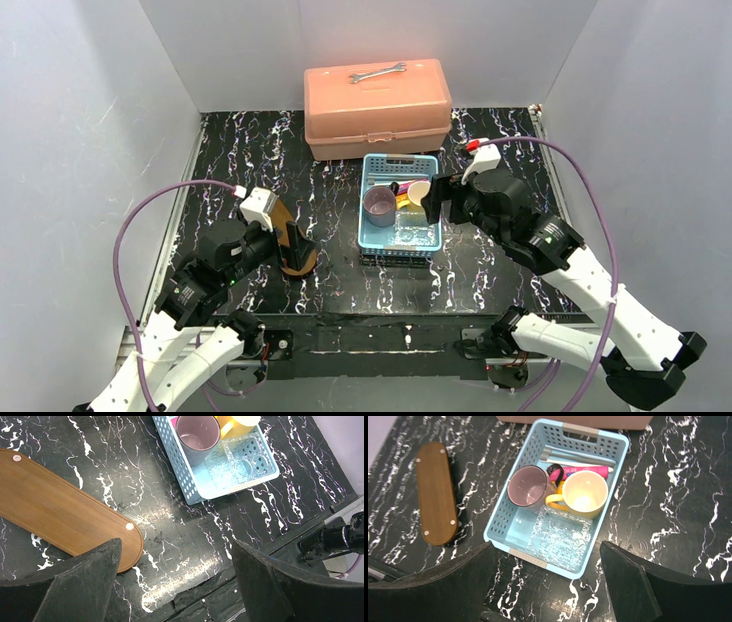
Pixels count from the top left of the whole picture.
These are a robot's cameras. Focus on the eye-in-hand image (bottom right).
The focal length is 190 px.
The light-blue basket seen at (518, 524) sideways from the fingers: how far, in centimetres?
Left by 7.3 centimetres

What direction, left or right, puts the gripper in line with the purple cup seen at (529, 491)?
Left

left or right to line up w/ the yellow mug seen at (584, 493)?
Right

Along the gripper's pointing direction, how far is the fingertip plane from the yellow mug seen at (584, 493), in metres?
Approx. 0.196 metres

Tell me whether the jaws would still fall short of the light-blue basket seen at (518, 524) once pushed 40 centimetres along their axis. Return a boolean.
False

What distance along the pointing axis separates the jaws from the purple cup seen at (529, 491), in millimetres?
Approx. 251 millimetres

